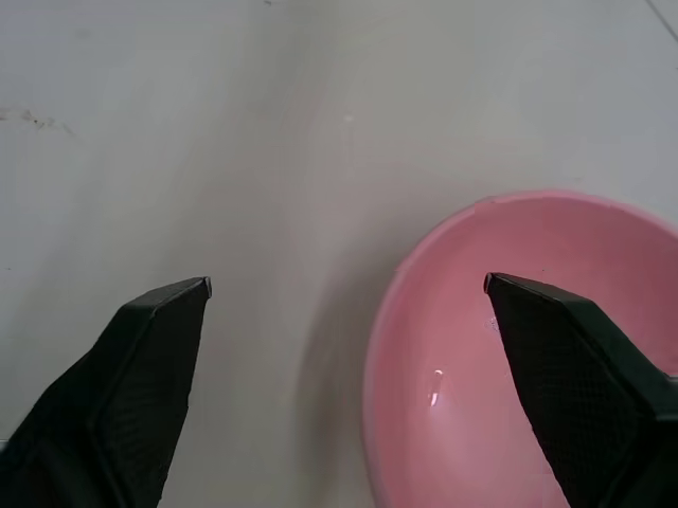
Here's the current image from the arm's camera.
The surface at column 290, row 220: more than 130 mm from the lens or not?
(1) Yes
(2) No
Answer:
1
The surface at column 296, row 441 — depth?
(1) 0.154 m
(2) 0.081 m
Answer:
1
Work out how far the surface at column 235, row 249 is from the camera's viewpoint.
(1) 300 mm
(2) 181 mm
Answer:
2
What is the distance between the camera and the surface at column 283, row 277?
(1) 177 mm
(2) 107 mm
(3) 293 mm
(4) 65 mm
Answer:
1
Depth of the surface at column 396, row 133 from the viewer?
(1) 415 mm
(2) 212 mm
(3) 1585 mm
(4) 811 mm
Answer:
2
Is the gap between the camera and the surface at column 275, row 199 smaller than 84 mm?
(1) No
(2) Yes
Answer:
1
